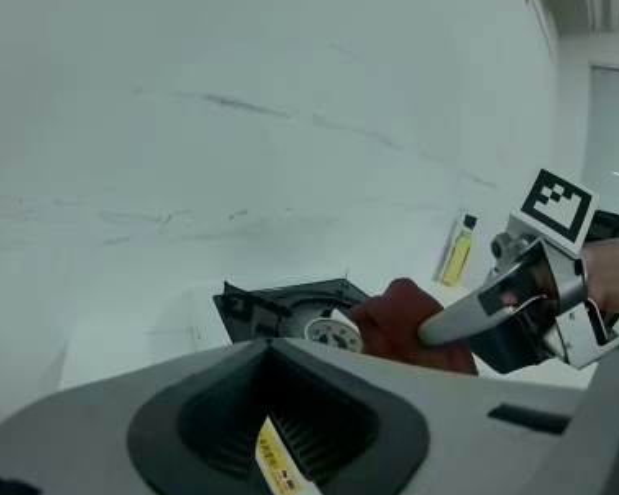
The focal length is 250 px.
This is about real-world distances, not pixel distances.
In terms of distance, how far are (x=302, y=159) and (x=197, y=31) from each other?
20.3 centimetres

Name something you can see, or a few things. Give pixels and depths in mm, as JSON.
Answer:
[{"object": "stove", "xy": [285, 308], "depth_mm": 269}]

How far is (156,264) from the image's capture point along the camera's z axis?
0.26 m

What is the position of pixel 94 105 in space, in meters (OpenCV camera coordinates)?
(-0.205, -0.136, 0.160)

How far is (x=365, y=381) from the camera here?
0.07 metres

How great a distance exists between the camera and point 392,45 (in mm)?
333

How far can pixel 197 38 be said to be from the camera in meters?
0.19

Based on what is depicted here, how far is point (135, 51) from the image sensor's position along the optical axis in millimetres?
160

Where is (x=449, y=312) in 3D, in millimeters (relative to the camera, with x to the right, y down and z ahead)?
(118, 55, 200)

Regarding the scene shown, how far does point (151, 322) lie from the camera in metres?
0.29

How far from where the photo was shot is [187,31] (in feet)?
0.59

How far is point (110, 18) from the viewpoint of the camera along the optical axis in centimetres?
13.0

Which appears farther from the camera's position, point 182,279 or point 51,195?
point 182,279

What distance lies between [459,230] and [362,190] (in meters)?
0.45

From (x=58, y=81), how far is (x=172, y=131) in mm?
132

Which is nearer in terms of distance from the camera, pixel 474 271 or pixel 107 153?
pixel 107 153

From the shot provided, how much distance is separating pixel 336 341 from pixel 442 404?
226 mm

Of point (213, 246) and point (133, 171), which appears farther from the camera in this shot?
point (213, 246)
